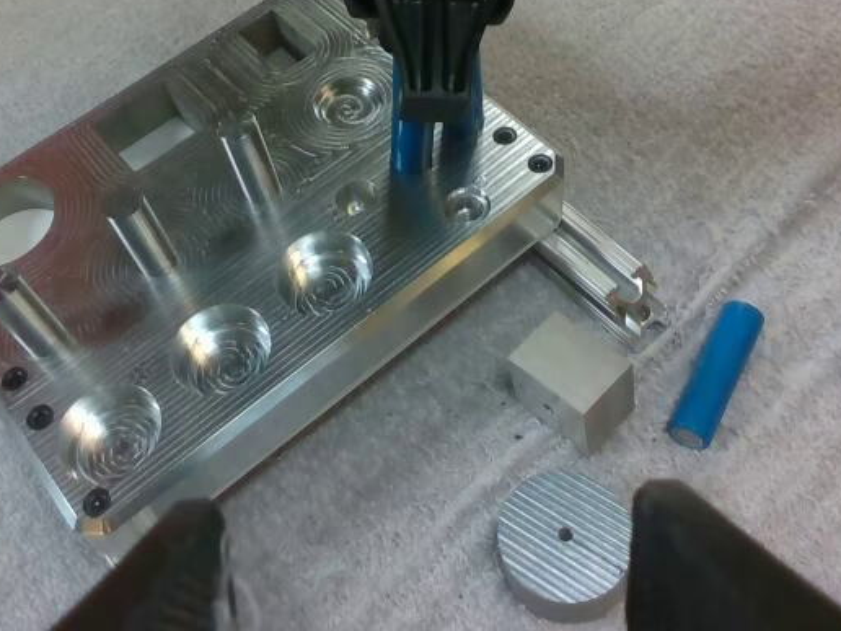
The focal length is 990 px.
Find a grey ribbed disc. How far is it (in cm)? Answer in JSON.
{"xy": [563, 548], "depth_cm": 36.3}
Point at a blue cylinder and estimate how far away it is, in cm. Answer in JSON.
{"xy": [411, 149], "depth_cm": 41.6}
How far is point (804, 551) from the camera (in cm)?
37.9
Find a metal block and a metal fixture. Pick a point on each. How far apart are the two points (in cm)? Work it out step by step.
Metal block: at (574, 380), depth ≈ 38.6 cm
Metal fixture: at (238, 273), depth ≈ 41.3 cm
Gap across the image ≈ 14.1 cm
Depth gap = 41.3 - 38.6 = 2.7 cm
Distance = √(gap across the image² + depth gap²) = √(14.1² + 2.7²) = 14.4 cm
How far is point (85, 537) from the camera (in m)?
0.364
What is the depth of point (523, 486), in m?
0.379
